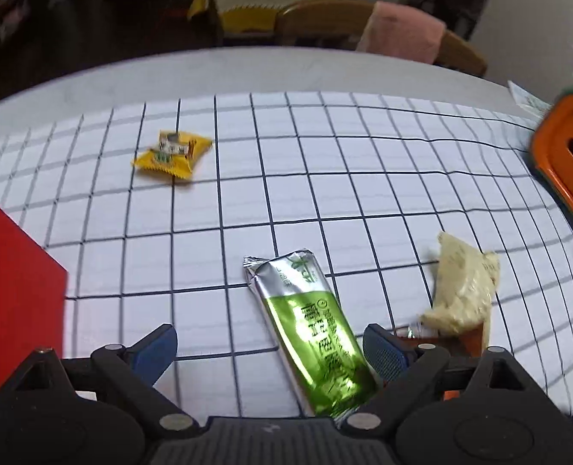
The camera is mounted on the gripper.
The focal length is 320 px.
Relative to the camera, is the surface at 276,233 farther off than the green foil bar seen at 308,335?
Yep
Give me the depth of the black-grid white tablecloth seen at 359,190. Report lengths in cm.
27.1 cm
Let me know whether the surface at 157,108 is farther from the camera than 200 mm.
Yep
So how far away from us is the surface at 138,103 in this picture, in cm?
30.3 cm
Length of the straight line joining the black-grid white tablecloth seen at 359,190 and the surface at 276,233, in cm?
8.7 cm
